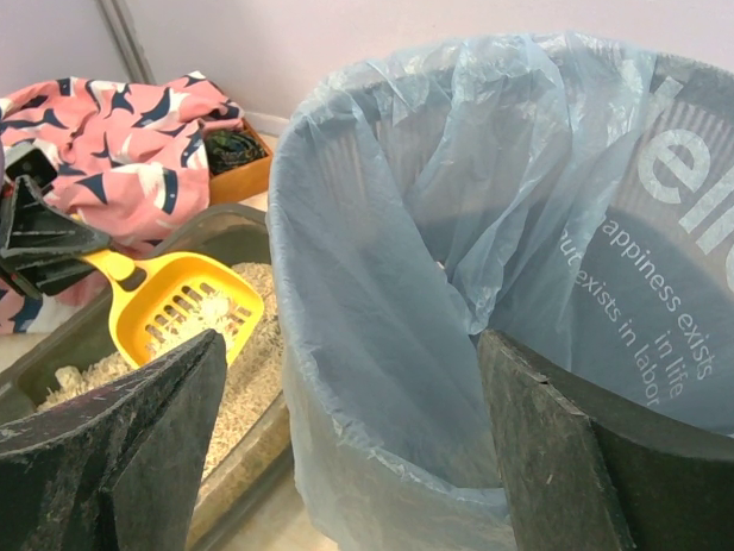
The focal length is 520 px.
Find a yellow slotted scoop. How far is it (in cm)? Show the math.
Position in the image: (180, 294)
Opposite edges: (111, 308), (263, 308)
Apparent size = 263 − 111 = 152 px
Real size ≈ 12.1 cm
Depth = focal length × real size ÷ apparent size = 520 × 12.1 ÷ 152 = 41.4 cm
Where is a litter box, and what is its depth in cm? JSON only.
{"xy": [225, 235], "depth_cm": 56.6}
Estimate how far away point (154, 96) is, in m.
0.714
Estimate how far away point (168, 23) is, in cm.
82.1
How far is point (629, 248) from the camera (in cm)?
30.7
